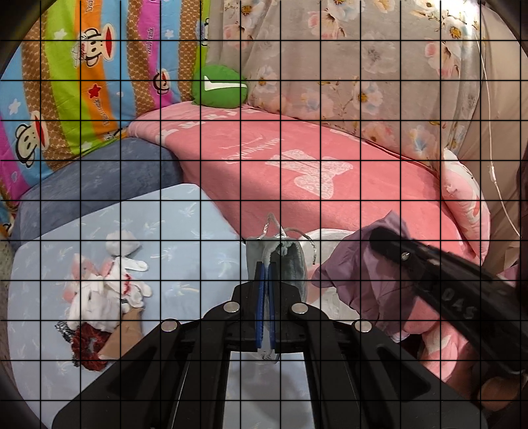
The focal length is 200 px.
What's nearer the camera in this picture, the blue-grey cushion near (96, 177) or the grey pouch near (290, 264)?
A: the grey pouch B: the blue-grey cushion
A
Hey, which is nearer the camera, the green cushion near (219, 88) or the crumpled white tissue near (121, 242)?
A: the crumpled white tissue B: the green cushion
A
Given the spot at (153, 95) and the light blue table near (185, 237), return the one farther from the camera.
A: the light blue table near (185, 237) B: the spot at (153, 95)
B
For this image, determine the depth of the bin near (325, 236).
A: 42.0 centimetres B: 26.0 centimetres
A
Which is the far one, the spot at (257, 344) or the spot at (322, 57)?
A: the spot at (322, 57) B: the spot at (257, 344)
A
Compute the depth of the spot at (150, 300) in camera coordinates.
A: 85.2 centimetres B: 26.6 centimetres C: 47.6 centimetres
B
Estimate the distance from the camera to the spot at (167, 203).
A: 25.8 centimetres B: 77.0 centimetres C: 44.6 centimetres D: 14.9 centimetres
C
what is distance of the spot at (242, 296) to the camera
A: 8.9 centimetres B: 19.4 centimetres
A
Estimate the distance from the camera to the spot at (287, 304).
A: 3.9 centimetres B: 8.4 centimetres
B
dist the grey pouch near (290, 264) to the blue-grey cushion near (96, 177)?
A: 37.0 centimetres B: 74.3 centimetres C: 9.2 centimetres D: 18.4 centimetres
B
